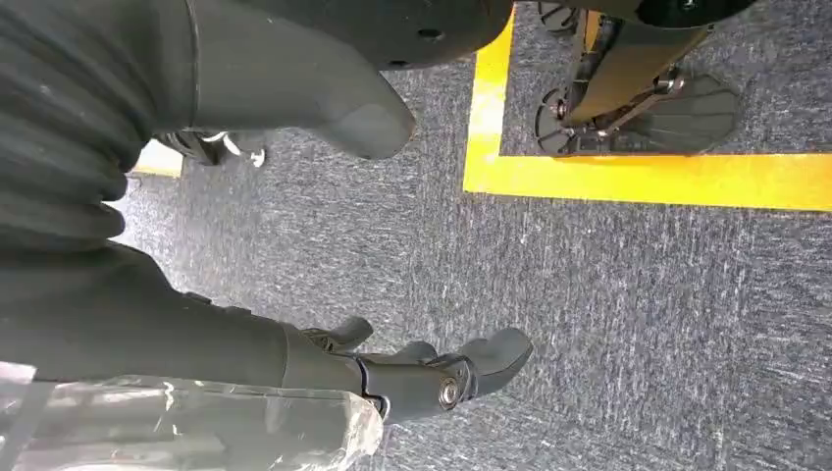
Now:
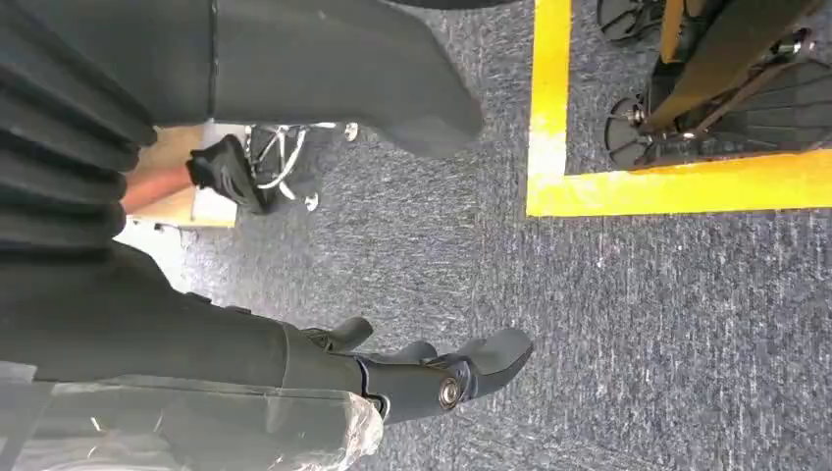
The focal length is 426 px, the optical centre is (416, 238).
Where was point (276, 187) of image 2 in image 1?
[221, 141]
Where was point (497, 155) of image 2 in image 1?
[440, 130]
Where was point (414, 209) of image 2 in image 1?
[360, 175]
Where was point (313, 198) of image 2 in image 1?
[259, 155]
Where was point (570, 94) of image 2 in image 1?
[510, 78]
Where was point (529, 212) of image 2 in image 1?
[465, 187]
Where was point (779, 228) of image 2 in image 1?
[667, 220]
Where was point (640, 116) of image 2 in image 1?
[563, 110]
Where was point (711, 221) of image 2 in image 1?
[616, 209]
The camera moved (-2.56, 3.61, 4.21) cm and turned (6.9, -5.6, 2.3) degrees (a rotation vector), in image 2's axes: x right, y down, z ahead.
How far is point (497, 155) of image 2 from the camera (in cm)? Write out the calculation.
Match in image 1: (440, 130)
Lens distortion: small
Corrected for the turn = (440, 130) rotated by (-6.9, 5.6, -2.3) degrees = (478, 181)
Disparity in y = 181 − 155 = 26 px
Pixels from centre = 181 − 238 = -57 px
Depth = (focal length × move down − pixels from centre × move ahead) / disparity = (426 × 3.61 − (-57) × 4.21) / 26 = (1537.86 − (-239.97)) / 26 = 1777.83 / 26 = 68.4 cm
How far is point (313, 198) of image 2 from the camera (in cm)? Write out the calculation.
Match in image 1: (259, 155)
Lens distortion: small
Corrected for the turn = (259, 155) rotated by (-6.9, 5.6, -2.3) degrees = (305, 214)
Disparity in y = 214 − 198 = 16 px
Pixels from centre = 214 − 238 = -24 px
Depth = (focal length × move down − pixels from centre × move ahead) / disparity = (426 × 3.61 − (-24) × 4.21) / 16 = (1537.86 − (-101.04)) / 16 = 1638.9 / 16 = 102.4 cm
